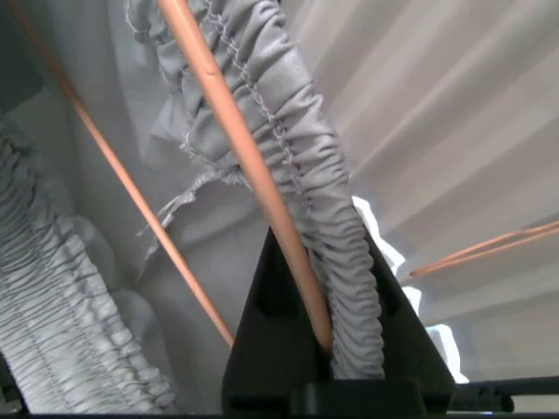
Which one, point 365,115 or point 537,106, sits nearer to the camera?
point 537,106

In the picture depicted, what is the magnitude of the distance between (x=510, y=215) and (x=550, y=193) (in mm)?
122

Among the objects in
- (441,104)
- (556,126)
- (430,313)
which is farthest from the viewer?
(430,313)

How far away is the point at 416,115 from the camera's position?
1.203 meters

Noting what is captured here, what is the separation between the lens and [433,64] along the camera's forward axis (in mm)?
1112

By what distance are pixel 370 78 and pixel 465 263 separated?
0.702 m

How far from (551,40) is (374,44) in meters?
0.539

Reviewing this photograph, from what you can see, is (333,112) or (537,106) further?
(333,112)

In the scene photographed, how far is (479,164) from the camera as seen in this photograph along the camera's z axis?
1086 millimetres

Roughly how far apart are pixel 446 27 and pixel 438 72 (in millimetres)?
122

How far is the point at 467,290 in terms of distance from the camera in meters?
1.215

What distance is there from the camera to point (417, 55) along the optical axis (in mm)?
1144

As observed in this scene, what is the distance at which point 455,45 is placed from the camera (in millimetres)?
1041

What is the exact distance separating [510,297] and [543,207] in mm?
295

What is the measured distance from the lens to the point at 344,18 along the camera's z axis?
126.6 centimetres

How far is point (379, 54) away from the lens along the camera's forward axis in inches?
49.80

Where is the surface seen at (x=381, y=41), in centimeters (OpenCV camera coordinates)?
(33.6, -55.8, 124.1)

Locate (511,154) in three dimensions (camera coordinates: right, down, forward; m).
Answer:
(0.623, -0.149, 1.002)

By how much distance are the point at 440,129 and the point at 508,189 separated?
0.866ft

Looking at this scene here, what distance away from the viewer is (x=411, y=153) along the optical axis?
1.268 meters

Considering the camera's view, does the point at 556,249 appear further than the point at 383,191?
No

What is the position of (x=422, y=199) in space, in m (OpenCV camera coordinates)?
(0.487, -0.034, 1.287)

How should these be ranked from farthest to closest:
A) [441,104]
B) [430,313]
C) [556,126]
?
1. [430,313]
2. [441,104]
3. [556,126]
